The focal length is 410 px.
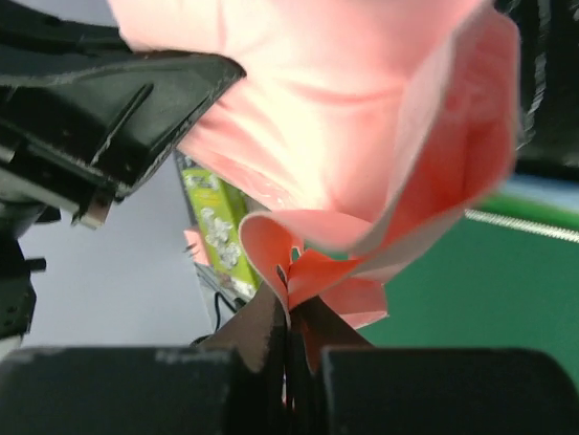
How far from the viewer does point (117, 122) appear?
6.87 inches

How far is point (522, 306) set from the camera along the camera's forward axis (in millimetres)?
247

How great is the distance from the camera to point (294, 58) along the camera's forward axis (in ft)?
0.475

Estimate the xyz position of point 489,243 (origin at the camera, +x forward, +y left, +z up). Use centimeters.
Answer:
(24.4, -12.0, -1.6)

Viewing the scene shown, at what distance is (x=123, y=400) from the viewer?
0.032m

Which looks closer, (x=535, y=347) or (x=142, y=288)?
(x=535, y=347)

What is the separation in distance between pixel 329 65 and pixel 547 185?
15.4 centimetres

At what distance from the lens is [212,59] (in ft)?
0.493

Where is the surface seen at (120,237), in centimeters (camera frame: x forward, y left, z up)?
(82.6, 34.0, -4.0)

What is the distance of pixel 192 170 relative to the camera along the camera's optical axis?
0.588 m

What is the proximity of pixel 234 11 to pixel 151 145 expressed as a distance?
7.5 centimetres

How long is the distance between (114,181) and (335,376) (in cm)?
18.0

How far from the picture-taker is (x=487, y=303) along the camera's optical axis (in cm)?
26.2

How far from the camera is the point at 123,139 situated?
18.4 cm

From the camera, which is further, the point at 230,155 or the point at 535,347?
the point at 535,347

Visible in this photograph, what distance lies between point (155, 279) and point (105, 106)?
31.13 inches

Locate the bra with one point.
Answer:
(351, 129)

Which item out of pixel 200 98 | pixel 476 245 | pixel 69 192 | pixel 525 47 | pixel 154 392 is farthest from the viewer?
pixel 476 245
